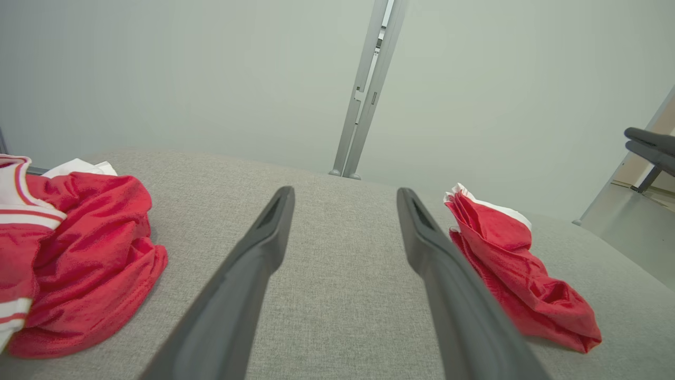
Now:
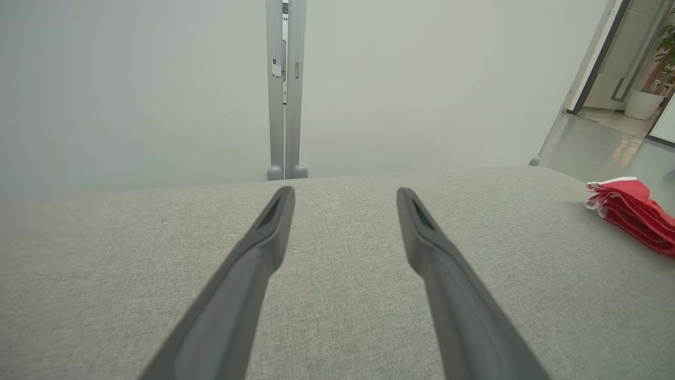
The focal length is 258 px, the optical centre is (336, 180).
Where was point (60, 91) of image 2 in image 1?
[201, 80]
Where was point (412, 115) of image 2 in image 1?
[463, 154]
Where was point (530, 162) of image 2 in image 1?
[572, 222]
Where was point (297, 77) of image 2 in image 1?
[373, 103]
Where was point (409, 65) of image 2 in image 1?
[469, 111]
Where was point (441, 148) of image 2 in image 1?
[484, 188]
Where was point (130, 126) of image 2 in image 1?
[239, 116]
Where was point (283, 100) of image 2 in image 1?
[356, 121]
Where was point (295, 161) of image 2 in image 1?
[352, 170]
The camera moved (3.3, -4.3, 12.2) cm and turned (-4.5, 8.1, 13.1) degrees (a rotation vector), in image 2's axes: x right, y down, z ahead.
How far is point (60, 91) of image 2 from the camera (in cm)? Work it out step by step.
Same point in image 1: (201, 80)
Lens distortion: too large to triangulate
Depth ≈ 47.8 cm
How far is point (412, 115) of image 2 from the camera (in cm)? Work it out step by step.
Same point in image 1: (463, 154)
Lens distortion: small
With the camera's turn undone = (463, 154) rotated by (4.5, -8.1, -13.1) degrees = (411, 112)
Parallax in y = 112 - 115 = -3 px, too small to triangulate
Depth ≈ 74.6 cm
